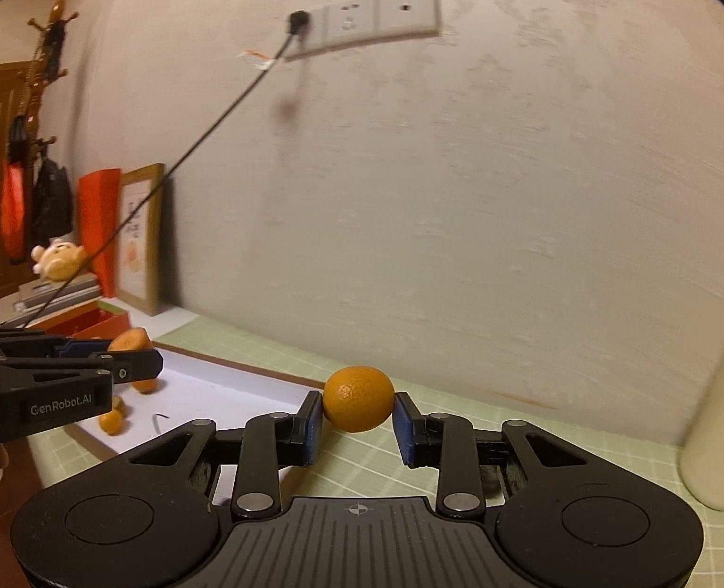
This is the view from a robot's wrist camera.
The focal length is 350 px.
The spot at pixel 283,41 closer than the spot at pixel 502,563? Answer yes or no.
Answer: No
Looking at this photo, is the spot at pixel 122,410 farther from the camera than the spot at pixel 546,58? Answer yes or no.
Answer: Yes
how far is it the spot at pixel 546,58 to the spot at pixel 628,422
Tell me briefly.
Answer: Somewhere around 49.0 centimeters.
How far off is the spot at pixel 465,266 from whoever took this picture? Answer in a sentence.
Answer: That's 44.6 centimeters.
